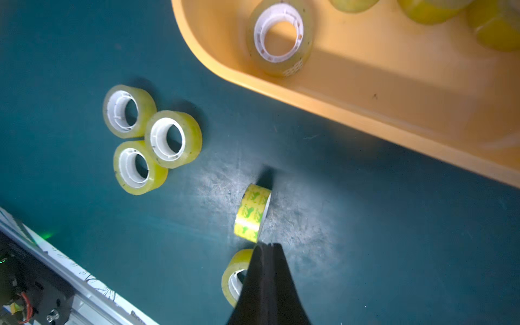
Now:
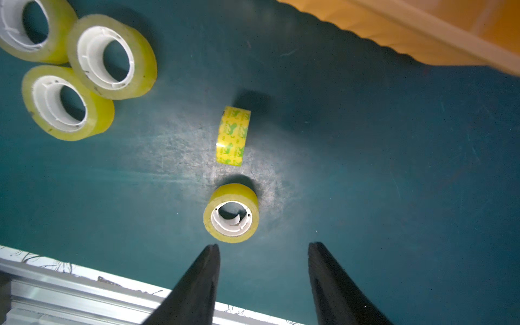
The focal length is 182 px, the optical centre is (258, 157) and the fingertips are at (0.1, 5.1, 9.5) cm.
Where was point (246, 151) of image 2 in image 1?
[267, 221]
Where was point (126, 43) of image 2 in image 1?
[182, 129]
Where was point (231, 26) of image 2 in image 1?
[262, 114]
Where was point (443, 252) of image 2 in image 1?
out of view
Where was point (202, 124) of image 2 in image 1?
[231, 190]
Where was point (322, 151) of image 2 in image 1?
[347, 233]
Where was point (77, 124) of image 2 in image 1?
[141, 181]
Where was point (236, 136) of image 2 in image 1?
[251, 220]
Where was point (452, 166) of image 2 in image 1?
out of view
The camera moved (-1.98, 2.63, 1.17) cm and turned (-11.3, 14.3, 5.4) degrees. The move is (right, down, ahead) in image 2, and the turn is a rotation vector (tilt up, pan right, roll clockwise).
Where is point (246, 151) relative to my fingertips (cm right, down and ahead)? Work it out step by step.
Same point in image 1: (267, 221)
Lens distortion: small, but non-square pixels can throw off triangulation
Depth by eye ~ 16.1 cm
Right of the camera = (x - centre x) * depth / focal length = (246 - 258) * 16.1 / 182 = -1.1 cm
Down from the camera = (y - centre y) * depth / focal length = (151 - 157) * 16.1 / 182 = -0.5 cm
From the fingertips = (right, down, depth) - fingertips = (-1.1, -0.5, 16.1) - (0.1, 5.1, 9.5) = (-1.2, -5.6, 6.6) cm
Between the fingers? no
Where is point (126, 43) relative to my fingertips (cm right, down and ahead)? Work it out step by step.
Same point in image 1: (182, 129)
Lens distortion: small, but non-square pixels can throw off triangulation
Depth by eye ~ 11.9 cm
Right of the camera ~ -8.6 cm
Down from the camera ~ -7.0 cm
From the fingertips = (right, down, depth) - fingertips = (-8.6, -7.0, 11.9) - (0.1, 5.1, 9.5) = (-8.7, -12.1, 2.4) cm
Between the fingers? no
